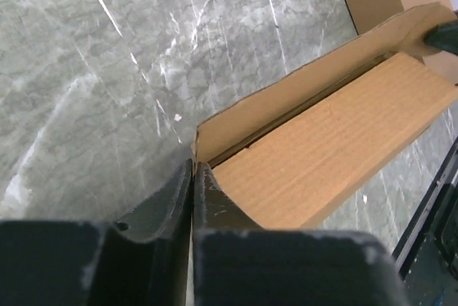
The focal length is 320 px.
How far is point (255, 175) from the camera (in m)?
0.162
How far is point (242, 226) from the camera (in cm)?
7.7
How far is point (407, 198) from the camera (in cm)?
41.1
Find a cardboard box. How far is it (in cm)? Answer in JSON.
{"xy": [297, 145], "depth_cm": 17.3}
